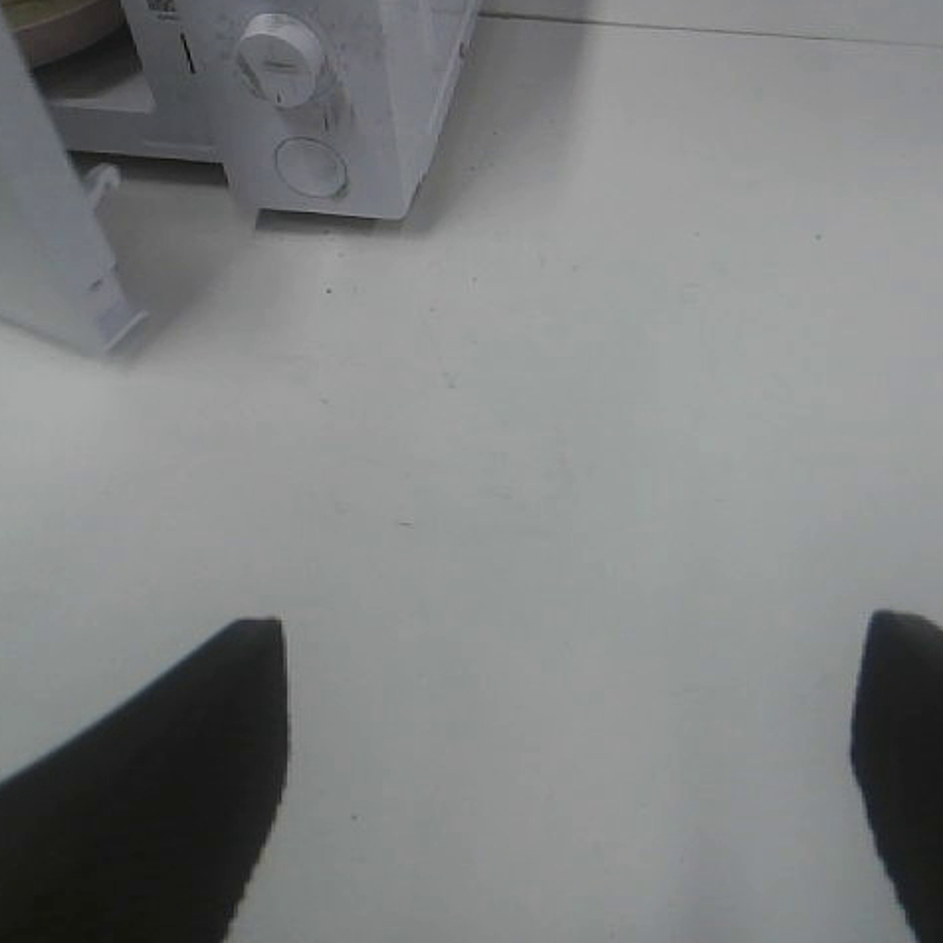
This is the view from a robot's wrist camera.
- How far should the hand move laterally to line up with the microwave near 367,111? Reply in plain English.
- Best guess: 9.0 centimetres to the left.
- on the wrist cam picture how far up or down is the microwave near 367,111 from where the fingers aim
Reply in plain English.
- That's 4.5 centimetres up, gripper frame.
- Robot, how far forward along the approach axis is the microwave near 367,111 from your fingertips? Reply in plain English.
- 39.7 centimetres more.
